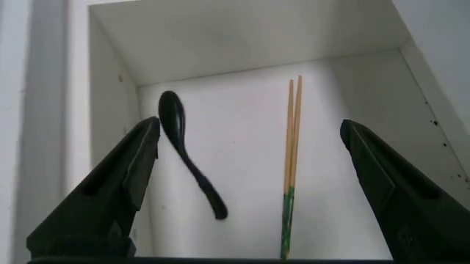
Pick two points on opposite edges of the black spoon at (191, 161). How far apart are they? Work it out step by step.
Physical size ≈ 17.9 cm
Endpoints: (162, 93), (216, 218)
Apparent size = √((216 - 162)² + (218 - 93)²) = 136 px
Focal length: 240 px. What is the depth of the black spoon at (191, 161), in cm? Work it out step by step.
Depth = focal length × physical size / apparent size = 240 × 17.9 / 136 = 31.6 cm
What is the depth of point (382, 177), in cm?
9.1
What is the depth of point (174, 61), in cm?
30.6
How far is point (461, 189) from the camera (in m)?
0.279
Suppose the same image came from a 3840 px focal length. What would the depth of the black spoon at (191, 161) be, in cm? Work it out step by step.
Depth = focal length × physical size / apparent size = 3840 × 17.9 / 136 = 505.4 cm
